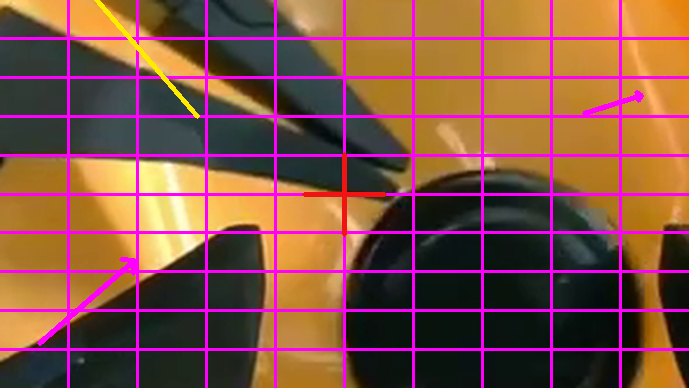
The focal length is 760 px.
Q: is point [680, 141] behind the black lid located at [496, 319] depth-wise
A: yes
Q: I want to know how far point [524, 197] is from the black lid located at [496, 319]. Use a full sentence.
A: The Euclidean distance from point [524, 197] to the black lid located at [496, 319] measures 19 mm.
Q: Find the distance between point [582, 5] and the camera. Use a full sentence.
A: In camera coordinates, point [582, 5] has a depth of 215 mm.
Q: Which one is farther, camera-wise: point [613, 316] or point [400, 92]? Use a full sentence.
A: Comparing point [400, 92] and point [613, 316], the more distant object is point [400, 92].
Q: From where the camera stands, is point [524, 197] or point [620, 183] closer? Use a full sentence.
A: Between point [524, 197] and point [620, 183], the one that comes first in depth is point [524, 197].
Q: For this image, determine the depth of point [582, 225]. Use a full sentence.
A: By my estimate, point [582, 225] is 115 mm from the camera.
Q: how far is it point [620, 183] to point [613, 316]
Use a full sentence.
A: The vector from point [620, 183] to point [613, 316] has a length of 107 mm.
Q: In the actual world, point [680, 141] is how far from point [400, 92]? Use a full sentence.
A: distance from point [680, 141] to point [400, 92] is roughly 82 mm
